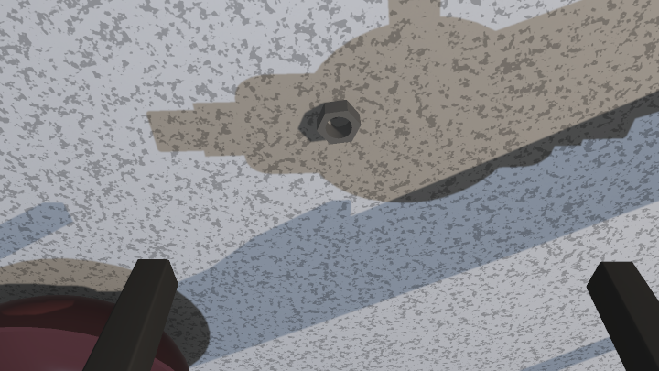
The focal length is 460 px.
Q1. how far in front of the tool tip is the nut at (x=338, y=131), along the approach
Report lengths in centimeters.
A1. 5.8

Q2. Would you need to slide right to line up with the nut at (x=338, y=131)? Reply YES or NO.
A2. NO

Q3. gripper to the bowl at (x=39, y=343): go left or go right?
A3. left

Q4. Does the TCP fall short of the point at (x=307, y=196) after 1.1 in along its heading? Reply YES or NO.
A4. YES

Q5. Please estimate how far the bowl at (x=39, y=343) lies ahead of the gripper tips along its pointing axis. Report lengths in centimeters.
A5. 4.8

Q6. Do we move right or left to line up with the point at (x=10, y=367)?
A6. left

